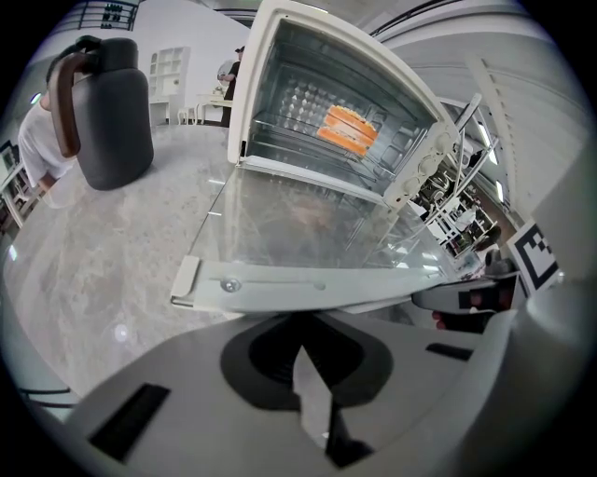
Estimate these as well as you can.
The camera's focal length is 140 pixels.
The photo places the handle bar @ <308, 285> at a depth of 10.3 centimeters.
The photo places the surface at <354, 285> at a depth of 11.3 centimeters.
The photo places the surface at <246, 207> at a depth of 18.0 centimeters.
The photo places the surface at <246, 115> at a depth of 15.2 centimeters.
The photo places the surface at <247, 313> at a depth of 7.9 centimeters.
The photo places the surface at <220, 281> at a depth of 8.5 centimeters.
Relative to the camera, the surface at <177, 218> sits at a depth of 13.3 centimeters.
